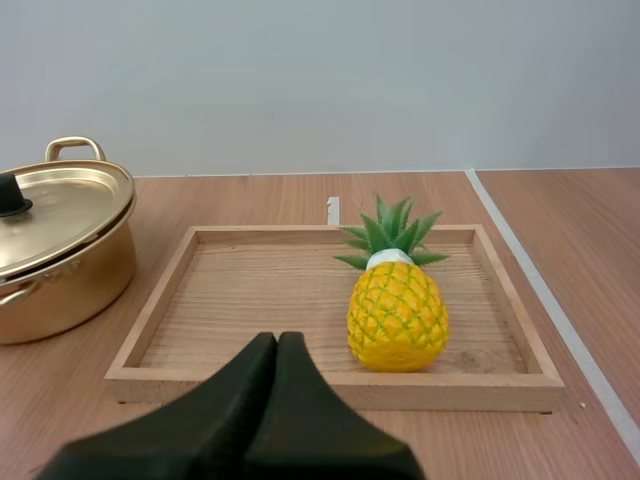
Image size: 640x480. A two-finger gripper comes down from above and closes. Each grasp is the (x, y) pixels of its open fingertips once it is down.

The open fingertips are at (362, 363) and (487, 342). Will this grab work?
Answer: No

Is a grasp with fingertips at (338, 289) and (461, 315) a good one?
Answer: Yes

